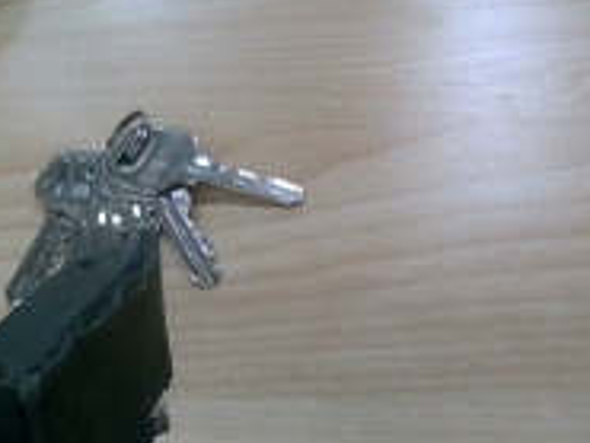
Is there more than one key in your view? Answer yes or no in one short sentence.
Yes, there is more than one key in view.

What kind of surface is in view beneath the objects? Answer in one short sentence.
It is a light surface with a wood-grain pattern.

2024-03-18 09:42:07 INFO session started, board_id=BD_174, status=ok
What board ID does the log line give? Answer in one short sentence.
The board ID is BD_174.

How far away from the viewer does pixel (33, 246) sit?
17.9 cm

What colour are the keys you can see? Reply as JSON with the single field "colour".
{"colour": "silver"}

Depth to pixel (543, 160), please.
17.5 cm

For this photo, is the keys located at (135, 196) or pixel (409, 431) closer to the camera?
Pixel (409, 431)

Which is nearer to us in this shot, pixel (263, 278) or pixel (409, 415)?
Pixel (409, 415)

